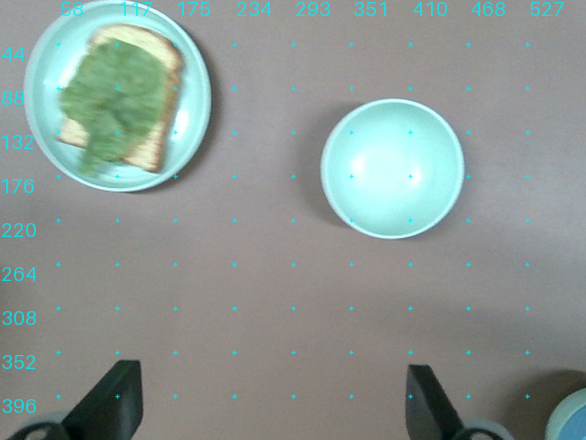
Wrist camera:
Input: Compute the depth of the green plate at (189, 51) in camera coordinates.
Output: 47.6 cm
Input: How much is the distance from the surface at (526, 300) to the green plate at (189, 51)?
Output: 45.4 cm
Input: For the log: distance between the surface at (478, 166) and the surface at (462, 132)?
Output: 4.0 cm
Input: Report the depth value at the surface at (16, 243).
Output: 52.9 cm
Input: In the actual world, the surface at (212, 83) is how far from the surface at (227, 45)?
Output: 4.3 cm
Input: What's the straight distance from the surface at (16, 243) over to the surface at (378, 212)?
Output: 42.0 cm
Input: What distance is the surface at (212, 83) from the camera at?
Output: 49.3 cm
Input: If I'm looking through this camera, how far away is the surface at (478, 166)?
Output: 48.0 cm
